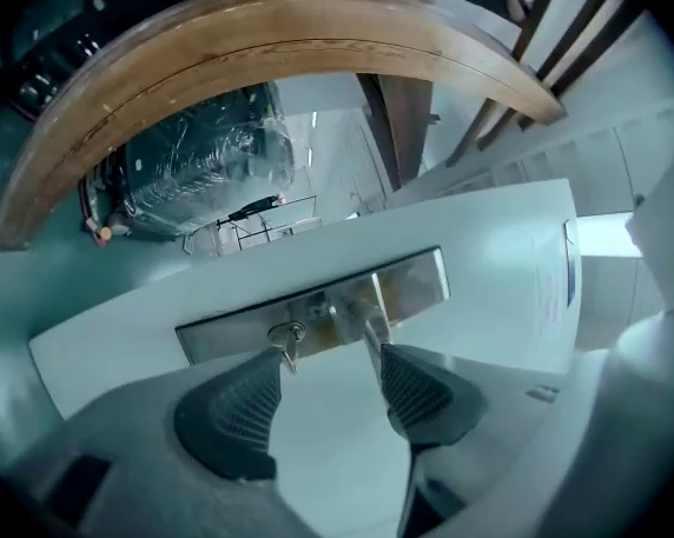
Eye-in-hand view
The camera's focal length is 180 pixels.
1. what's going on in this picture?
a gripper with black ridged fingertips is reaching toward a metal plate on a white door, with a curved wooden piece and a plastic-wrapped object in the background.
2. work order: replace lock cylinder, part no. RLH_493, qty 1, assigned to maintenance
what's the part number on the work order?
it's RLH_493
3. Judging from the image, how far is pixel (297, 391) from the white door at (477, 271)? Tell me briefly.
Straight line: 29.1 centimeters.
4. Give the 3D distance separating the metal lock plate at (311, 307) and pixel (305, 117). Tell me briefly.
Best guess: 436.2 centimeters.
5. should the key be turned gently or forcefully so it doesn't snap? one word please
gently
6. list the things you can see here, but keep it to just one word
door
7. In terms of distance to the camera, which is greater: pixel (381, 217) or the white door at (477, 271)? Tell me briefly.
That would be the white door at (477, 271).
